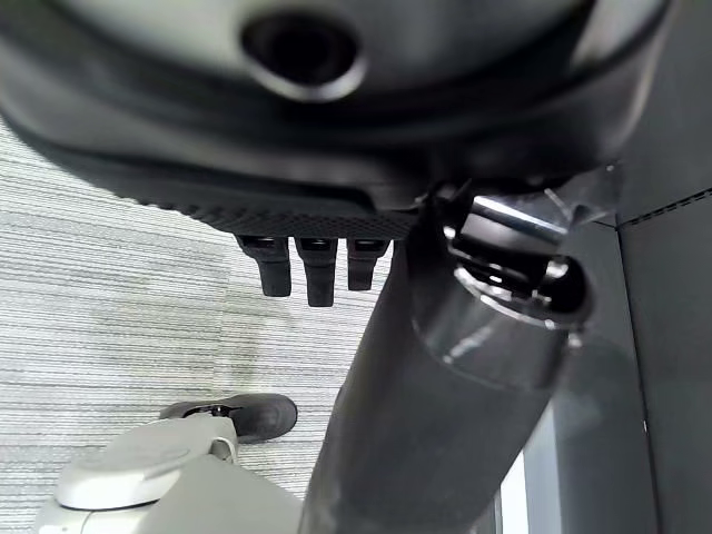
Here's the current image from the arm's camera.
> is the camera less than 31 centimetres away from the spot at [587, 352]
no
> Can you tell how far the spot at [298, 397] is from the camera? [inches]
about 23.5 inches
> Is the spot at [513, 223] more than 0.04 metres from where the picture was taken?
yes
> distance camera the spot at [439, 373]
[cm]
about 7.1 centimetres
